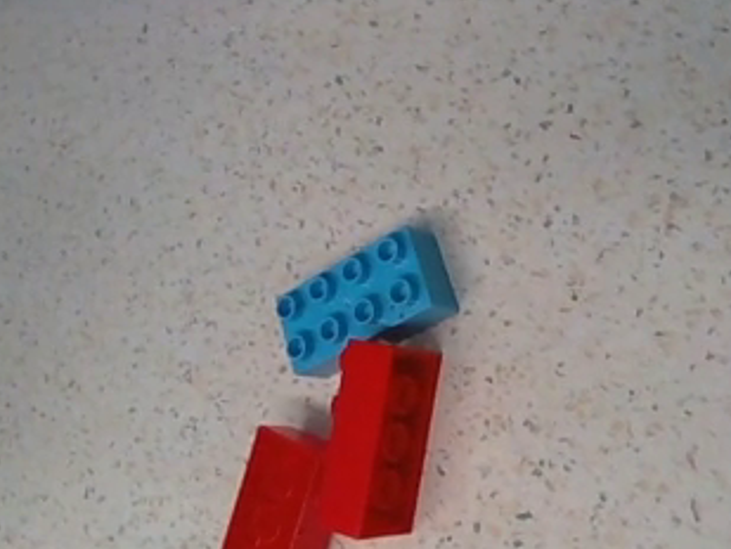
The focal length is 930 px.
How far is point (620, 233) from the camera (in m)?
0.30
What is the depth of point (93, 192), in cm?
46.7
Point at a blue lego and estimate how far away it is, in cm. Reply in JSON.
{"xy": [391, 292], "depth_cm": 31.8}
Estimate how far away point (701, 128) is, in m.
0.29
